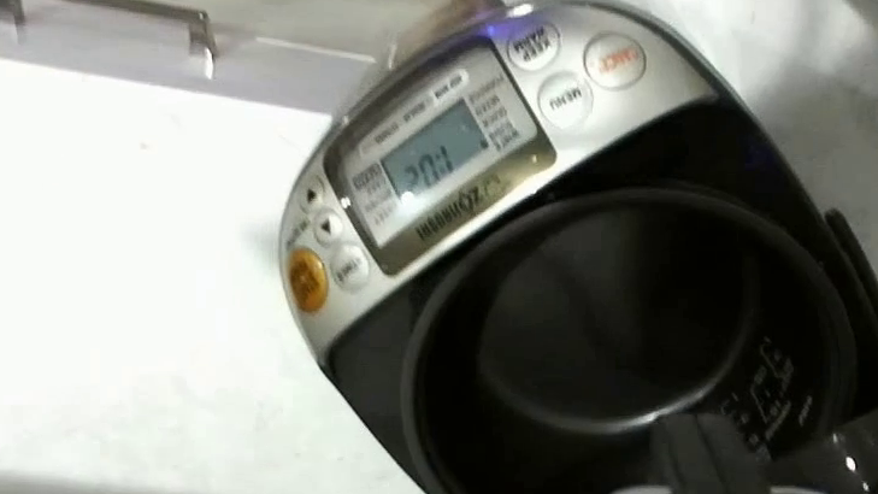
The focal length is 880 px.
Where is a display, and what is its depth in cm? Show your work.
Location: (446, 142)
Opposite edges: (391, 183), (476, 121)
Apparent size = √((476 - 391)² + (183 - 121)²) = 105 px
Actual size ≈ 4.2 cm
Distance from the camera = focal length · actual size / apparent size = 880 · 4.2 / 105 = 35.2 cm
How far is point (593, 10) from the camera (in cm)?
34.5
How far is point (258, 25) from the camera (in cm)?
76.6
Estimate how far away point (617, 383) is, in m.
0.538
